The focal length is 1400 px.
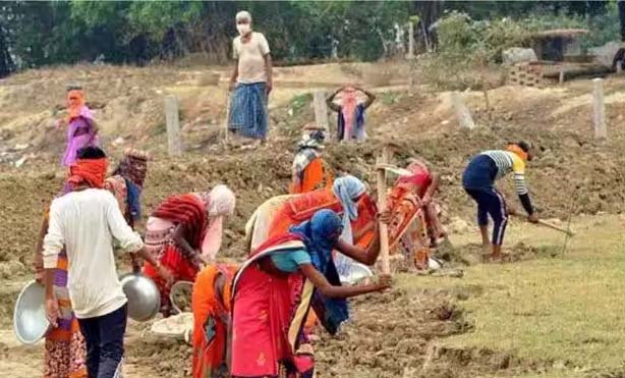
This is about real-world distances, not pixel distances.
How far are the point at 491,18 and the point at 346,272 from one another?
1295 inches

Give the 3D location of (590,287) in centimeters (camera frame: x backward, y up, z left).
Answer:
(-1135, -80, -226)

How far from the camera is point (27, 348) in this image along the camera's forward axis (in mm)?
11094

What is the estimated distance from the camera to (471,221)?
18.8 meters

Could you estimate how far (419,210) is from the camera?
13312 millimetres

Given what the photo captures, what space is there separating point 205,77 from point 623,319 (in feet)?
94.8

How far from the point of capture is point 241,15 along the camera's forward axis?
17906 mm

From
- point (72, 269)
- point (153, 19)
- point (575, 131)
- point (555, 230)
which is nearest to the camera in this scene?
point (72, 269)

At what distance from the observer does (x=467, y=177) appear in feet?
47.0

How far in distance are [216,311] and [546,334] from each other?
8.31 feet

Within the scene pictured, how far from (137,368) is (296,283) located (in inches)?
129

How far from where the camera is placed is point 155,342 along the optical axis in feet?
35.7

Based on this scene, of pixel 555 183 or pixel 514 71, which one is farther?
pixel 514 71

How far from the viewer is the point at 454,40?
31.2 m

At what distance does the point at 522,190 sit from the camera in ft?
46.7

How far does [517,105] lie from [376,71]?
7.80 m

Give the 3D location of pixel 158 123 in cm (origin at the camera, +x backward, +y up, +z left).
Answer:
(-3469, 162, 383)

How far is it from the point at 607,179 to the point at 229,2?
79.4ft

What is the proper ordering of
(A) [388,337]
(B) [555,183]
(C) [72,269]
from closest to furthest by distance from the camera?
(C) [72,269], (A) [388,337], (B) [555,183]

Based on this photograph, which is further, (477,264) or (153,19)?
(153,19)

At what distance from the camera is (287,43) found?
146ft

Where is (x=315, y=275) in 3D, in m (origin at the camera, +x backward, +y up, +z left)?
(-7.20, -0.45, -0.01)

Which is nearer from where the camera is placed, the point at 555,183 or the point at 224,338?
the point at 224,338
